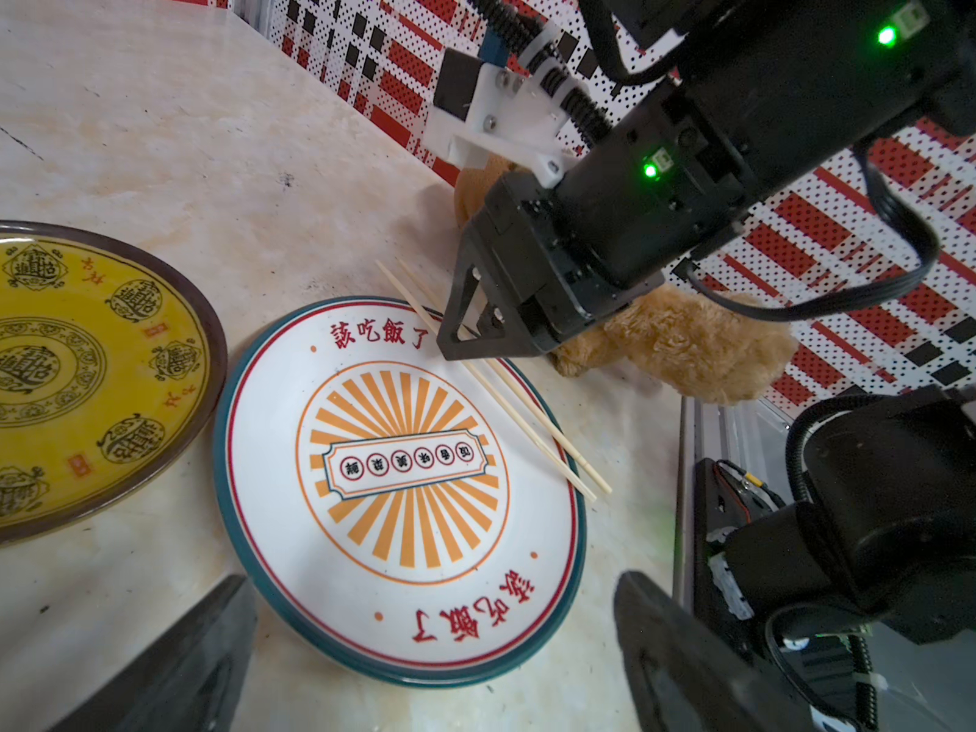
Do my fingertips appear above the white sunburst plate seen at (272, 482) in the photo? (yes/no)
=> No.
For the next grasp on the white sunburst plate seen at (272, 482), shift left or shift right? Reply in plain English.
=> Looks like left.
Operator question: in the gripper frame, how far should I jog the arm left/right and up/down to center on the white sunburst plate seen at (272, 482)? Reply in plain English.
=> Shift 71mm left and 39mm down.
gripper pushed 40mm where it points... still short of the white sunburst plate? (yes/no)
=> yes
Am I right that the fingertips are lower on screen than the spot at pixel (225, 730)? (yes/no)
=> No.
